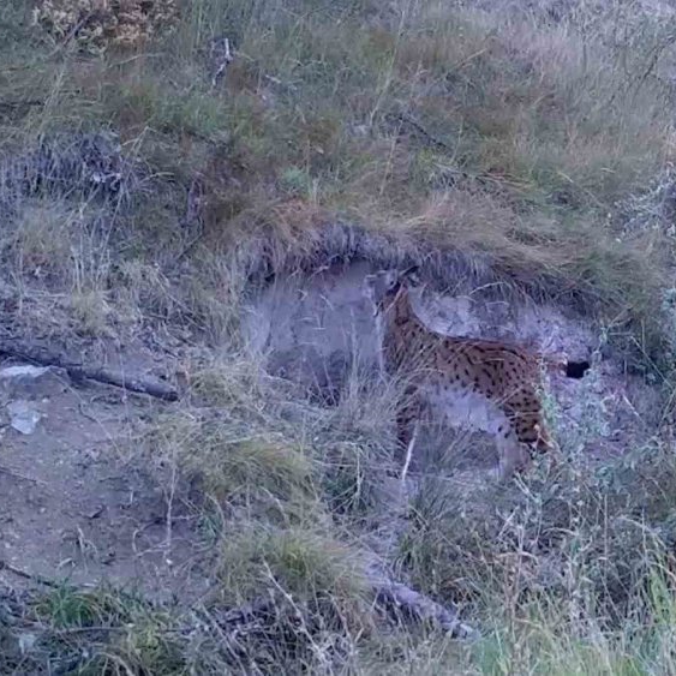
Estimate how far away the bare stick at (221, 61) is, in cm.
686.5
